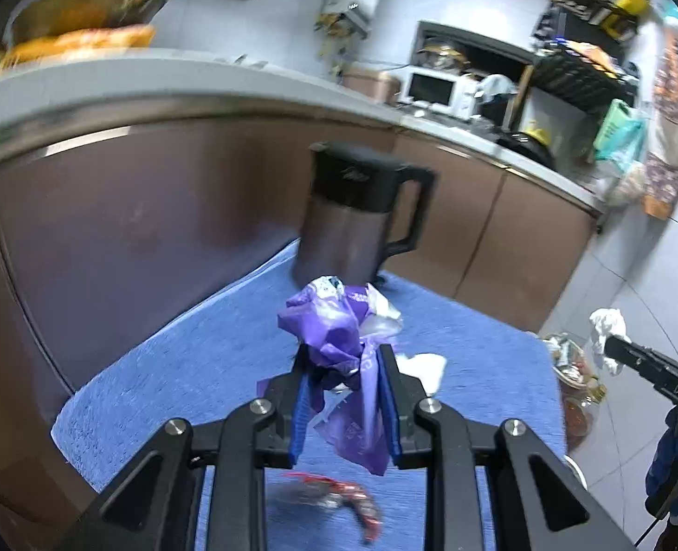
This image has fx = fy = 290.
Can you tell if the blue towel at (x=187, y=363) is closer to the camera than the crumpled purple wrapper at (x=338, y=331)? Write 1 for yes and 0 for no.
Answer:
0
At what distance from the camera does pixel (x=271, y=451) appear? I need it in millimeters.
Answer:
Roughly 62 millimetres
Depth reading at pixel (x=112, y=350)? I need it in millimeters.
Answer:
Roughly 264 millimetres
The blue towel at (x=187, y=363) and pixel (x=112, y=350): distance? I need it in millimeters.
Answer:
Roughly 106 millimetres
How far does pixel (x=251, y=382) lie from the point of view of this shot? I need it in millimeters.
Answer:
Roughly 310 millimetres
